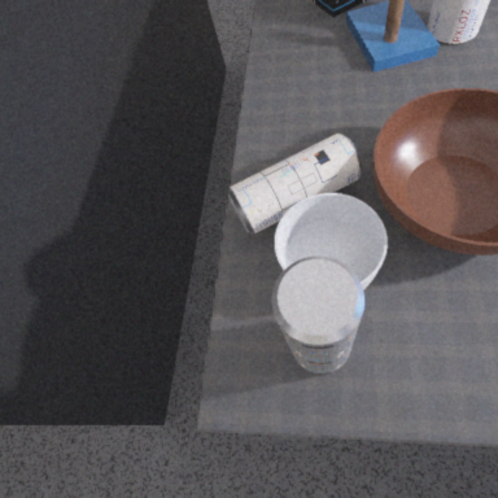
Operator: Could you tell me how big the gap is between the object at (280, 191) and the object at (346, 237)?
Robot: 0.5 centimetres
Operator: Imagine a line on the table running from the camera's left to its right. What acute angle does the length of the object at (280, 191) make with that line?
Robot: 26°
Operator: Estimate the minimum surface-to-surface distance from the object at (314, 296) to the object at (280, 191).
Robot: 9.7 centimetres
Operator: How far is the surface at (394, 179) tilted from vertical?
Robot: 55°
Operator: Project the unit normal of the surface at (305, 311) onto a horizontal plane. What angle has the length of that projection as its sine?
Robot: 0°
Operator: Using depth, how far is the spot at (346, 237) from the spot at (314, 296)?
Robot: 17.2 centimetres
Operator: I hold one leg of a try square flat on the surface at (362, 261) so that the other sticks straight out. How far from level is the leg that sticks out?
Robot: 90°
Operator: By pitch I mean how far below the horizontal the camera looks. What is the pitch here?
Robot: 61°
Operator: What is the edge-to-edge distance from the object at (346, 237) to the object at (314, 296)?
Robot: 0.9 centimetres
